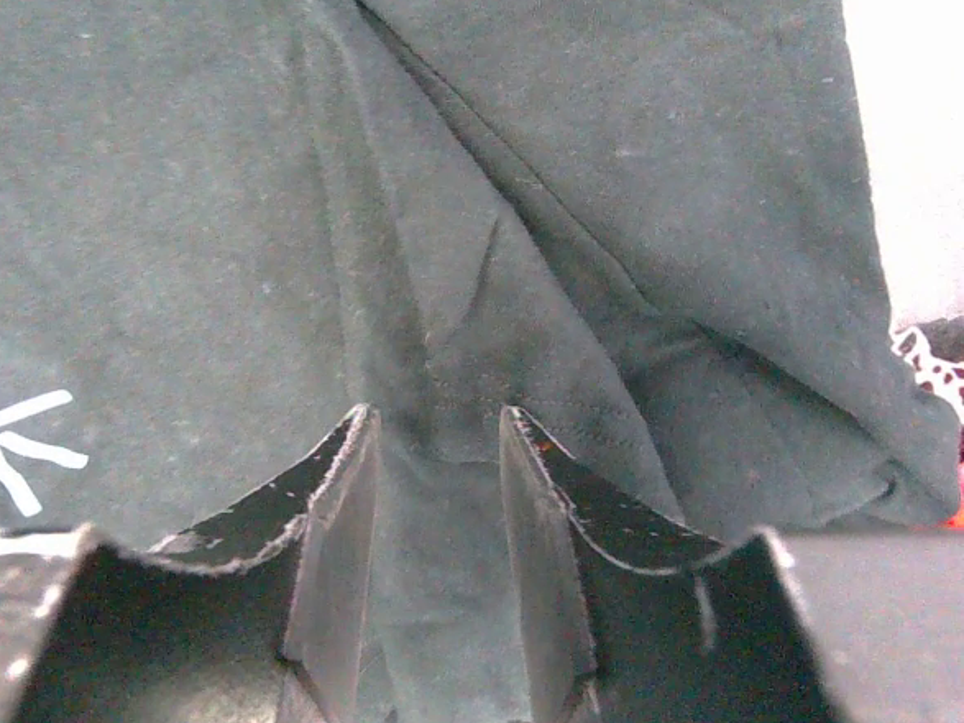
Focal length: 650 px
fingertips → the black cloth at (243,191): 0.067 metres
